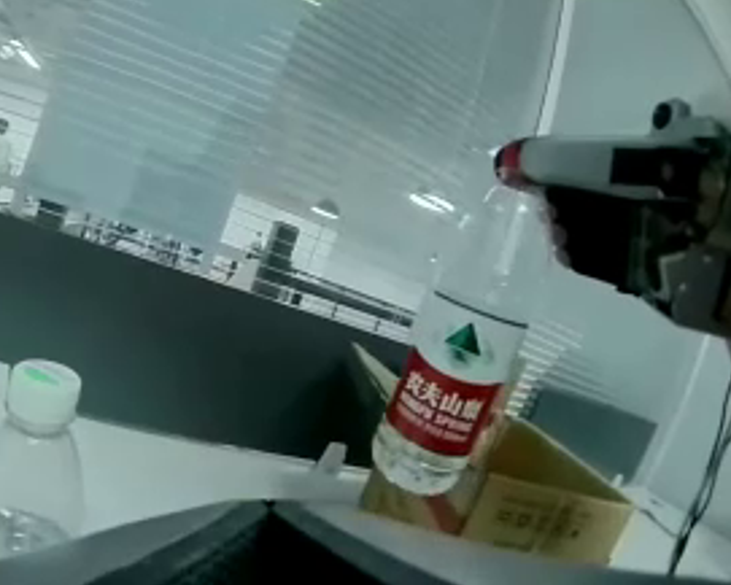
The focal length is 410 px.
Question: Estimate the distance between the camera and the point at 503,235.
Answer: Approximately 9.3 inches.

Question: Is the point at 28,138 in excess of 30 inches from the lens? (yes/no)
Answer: No.

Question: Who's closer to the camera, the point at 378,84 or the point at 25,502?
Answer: The point at 25,502.

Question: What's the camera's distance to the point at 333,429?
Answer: Approximately 26.3 inches.

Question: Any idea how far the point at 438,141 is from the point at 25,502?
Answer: Approximately 30.0 inches.

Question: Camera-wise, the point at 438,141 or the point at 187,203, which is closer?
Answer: The point at 187,203.

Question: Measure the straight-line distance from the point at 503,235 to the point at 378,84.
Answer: Approximately 20.9 inches.

